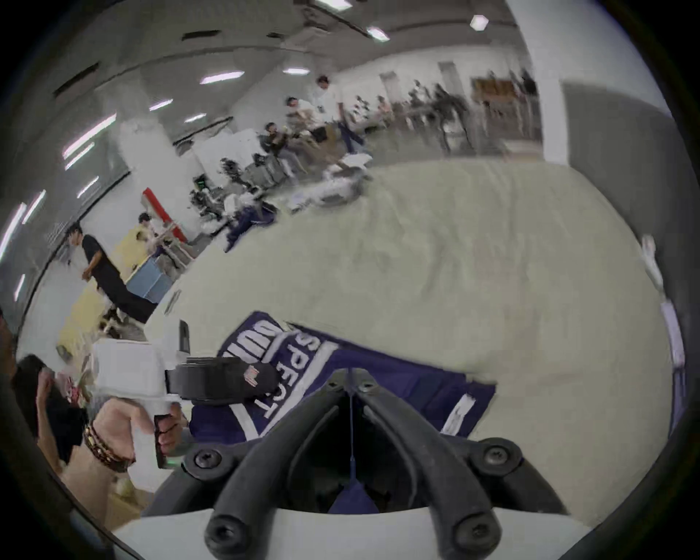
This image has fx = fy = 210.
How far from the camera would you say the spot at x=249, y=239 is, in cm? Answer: 85.1 centimetres.
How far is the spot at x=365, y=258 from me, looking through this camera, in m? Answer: 0.470 metres.
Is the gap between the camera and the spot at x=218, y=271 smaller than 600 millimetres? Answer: No.
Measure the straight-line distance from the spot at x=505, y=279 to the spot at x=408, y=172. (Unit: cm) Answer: 67.6 centimetres.
